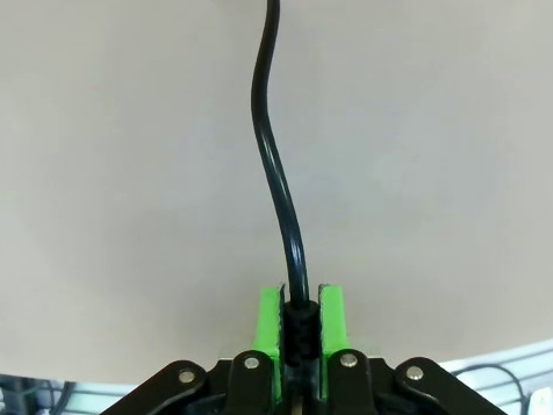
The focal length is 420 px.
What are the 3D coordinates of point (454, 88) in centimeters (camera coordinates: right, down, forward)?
(13.0, -8.7, 28.1)

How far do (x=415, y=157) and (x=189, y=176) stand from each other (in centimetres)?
15.8

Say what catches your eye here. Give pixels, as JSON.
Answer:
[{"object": "cable", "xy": [261, 119]}]

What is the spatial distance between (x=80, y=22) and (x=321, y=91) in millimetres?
201

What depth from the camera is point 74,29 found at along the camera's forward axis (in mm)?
291

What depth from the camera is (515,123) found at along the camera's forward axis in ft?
0.92

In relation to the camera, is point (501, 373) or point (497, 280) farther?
point (501, 373)

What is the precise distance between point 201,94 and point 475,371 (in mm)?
411

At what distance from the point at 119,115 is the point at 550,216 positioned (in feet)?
1.10

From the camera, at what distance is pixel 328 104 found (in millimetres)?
285

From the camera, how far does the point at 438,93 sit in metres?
0.28

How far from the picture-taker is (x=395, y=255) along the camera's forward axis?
0.29 metres

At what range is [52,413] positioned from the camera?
1.383 feet

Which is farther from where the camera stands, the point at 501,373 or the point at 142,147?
the point at 501,373

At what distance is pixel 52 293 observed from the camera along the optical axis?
296 mm

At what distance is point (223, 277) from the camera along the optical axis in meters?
0.29

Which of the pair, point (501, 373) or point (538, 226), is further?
point (501, 373)

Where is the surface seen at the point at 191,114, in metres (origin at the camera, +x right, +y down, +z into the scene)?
(-0.061, -0.065, 0.289)
